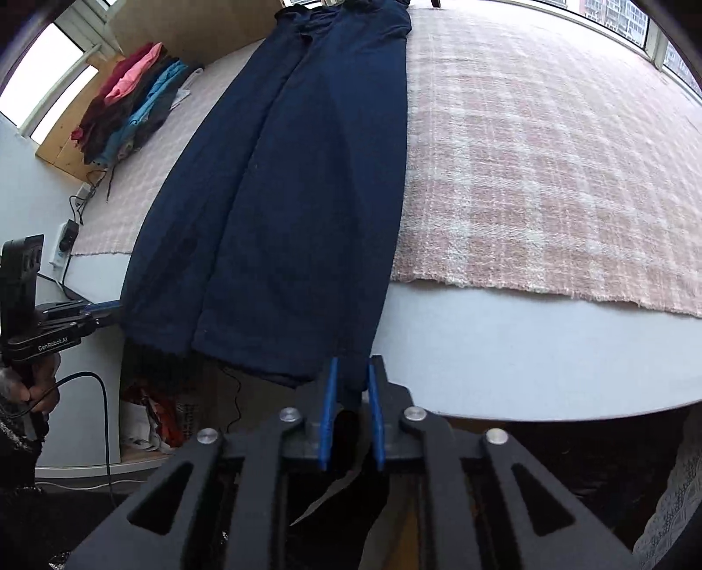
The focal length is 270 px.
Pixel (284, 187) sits 16.1 cm from the camera.
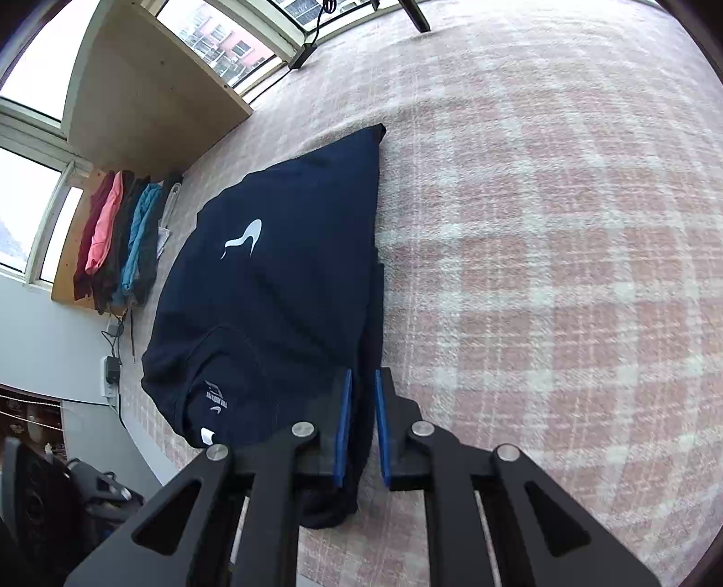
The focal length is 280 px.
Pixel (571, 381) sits 10.9 cm from the camera.
